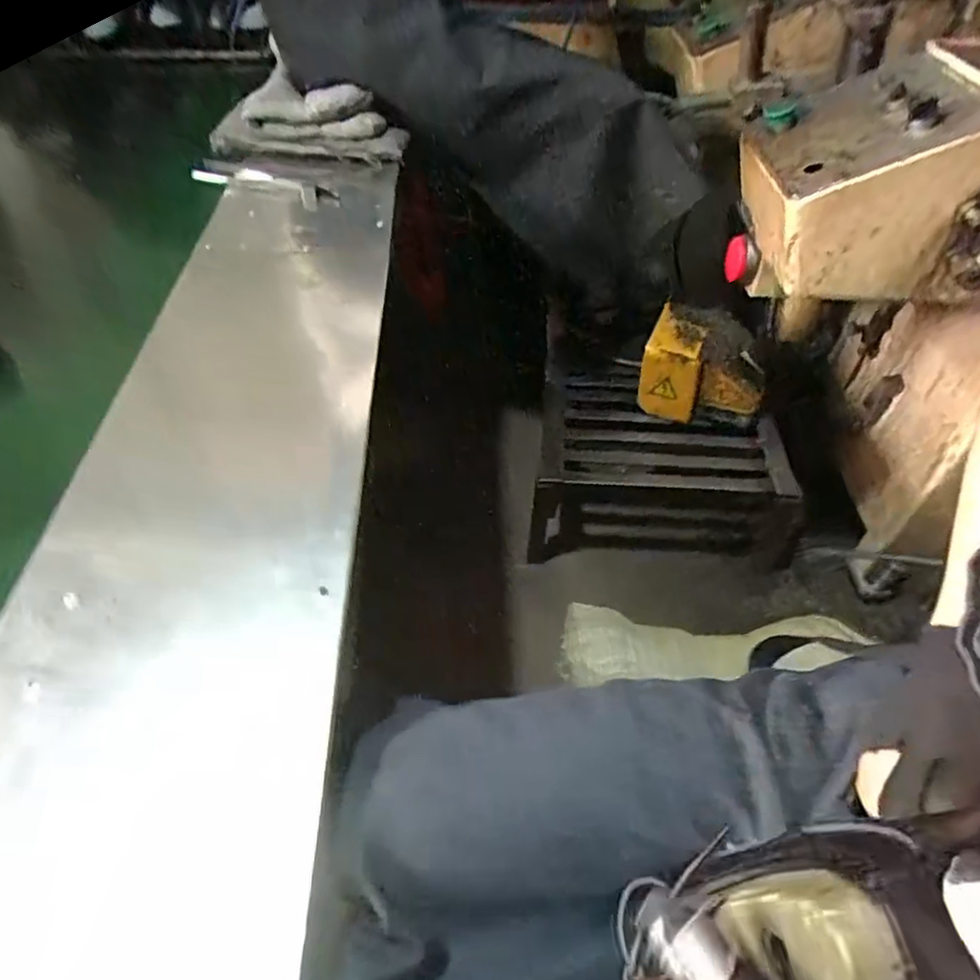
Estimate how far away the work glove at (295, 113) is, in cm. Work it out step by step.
Edges: (262, 84), (397, 162)
True span ~ 21.8 cm
Apparent span = sqrt((397 - 262)**2 + (162 - 84)**2) = 156 px
Focal length ~ 630 px
Depth = focal length * true span / apparent span = 630 * 21.8 / 156 = 88.0 cm
